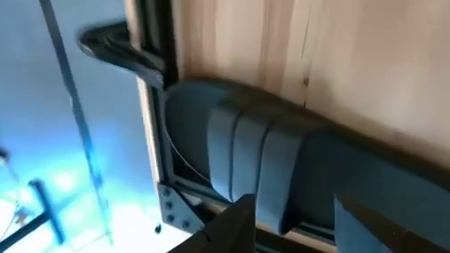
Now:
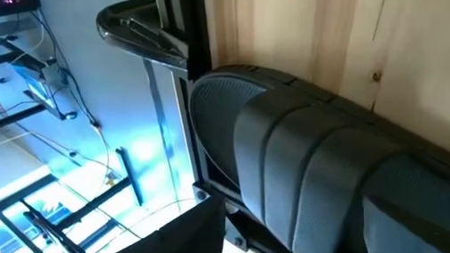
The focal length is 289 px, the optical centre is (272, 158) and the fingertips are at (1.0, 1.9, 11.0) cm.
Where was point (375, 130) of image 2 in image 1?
[307, 116]
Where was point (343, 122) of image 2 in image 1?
[286, 111]
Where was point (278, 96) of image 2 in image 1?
[240, 95]
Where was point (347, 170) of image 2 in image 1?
[291, 141]
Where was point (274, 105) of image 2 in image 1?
[237, 101]
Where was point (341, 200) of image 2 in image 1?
[289, 164]
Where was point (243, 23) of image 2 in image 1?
[207, 42]
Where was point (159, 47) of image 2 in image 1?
[137, 62]
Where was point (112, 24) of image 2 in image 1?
[93, 43]
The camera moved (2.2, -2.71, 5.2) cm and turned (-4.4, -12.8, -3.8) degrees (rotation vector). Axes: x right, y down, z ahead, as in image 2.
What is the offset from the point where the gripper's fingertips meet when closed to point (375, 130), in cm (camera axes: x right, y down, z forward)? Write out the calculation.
In image 1: (307, 116)
Lens distortion: small
With the camera's turn undone = (307, 116) rotated by (4.4, 12.8, 3.8) degrees = (380, 95)
Parallax in y = 95 - 130 = -35 px
Pixels from centre = 95 - 158 = -63 px
Depth = (focal length * move down - pixels from centre * move ahead) / parallax = (289 * (-2.71) - (-63) * 5.2) / (-35) = (-783.19 - (-327.6)) / (-35) = -455.59 / (-35) = 13.0 cm
Right of the camera = (x - centre x) * depth / focal length = (375 - 272) * 13.0 / 289 = 4.6 cm
Down from the camera = (y - centre y) * depth / focal length = (130 - 158) * 13.0 / 289 = -1.3 cm
Offset = (right, down, depth) - fingertips = (4.6, -1.3, 13.0) - (1.0, 1.9, 11.0) = (3.6, -3.2, 2.0) cm
Would the fingertips close on that exact spot? no
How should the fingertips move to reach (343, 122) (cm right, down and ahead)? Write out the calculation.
In image 1: (286, 111)
Lens distortion: small
With the camera's turn undone = (286, 111) rotated by (4.4, 12.8, 3.8) degrees = (357, 89)
Parallax in y = 89 - 122 = -33 px
Pixels from centre = 89 - 158 = -69 px
Depth = (focal length * move down - pixels from centre * move ahead) / parallax = (289 * (-2.71) - (-69) * 5.2) / (-33) = (-783.19 - (-358.8)) / (-33) = -424.39 / (-33) = 12.9 cm
Right of the camera = (x - centre x) * depth / focal length = (343 - 272) * 12.9 / 289 = 3.2 cm
Down from the camera = (y - centre y) * depth / focal length = (122 - 158) * 12.9 / 289 = -1.6 cm
Offset = (right, down, depth) - fingertips = (3.2, -1.6, 12.9) - (1.0, 1.9, 11.0) = (2.2, -3.5, 1.9) cm
Would the fingertips close on that exact spot? no
